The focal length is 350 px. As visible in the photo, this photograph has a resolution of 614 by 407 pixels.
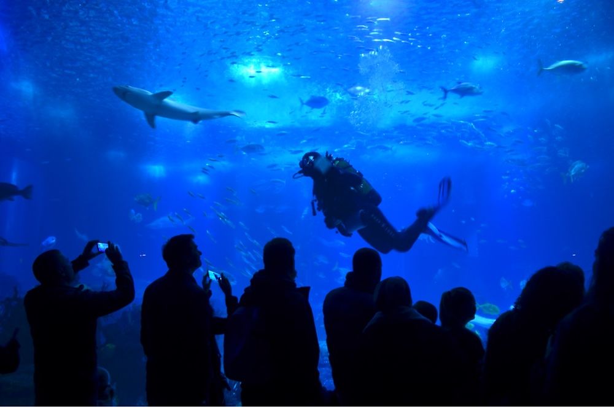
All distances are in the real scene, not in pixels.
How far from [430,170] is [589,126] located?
1514 centimetres

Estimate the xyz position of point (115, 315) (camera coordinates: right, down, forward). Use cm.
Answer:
(-588, 344, 1086)

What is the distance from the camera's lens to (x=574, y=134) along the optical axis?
26.9m

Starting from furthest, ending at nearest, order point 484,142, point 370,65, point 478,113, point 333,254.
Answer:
point 333,254 > point 484,142 > point 478,113 > point 370,65

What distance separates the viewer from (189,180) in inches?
1608

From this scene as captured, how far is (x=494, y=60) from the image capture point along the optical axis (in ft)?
50.9

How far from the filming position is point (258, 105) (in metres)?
19.6

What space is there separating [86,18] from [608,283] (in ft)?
50.9

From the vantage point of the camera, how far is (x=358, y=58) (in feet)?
49.3

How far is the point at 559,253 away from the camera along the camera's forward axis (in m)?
46.3

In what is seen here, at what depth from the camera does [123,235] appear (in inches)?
1907

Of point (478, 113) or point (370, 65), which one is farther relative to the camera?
point (478, 113)

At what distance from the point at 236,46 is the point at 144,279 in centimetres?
3262

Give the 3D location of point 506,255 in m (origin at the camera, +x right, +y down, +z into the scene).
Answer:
(34.25, 8.95, 60.50)

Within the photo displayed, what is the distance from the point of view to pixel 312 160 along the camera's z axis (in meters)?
5.73

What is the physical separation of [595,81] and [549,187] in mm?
28428

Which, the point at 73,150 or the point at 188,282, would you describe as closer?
the point at 188,282

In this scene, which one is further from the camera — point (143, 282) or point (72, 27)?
point (143, 282)

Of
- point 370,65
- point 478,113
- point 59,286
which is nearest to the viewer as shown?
point 59,286

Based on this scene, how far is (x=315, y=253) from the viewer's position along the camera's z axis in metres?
37.3

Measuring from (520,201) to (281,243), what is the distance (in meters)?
58.5

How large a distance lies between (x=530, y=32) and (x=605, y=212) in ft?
151

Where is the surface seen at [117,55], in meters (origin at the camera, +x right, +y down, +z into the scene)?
(-7.83, -6.12, 14.59)
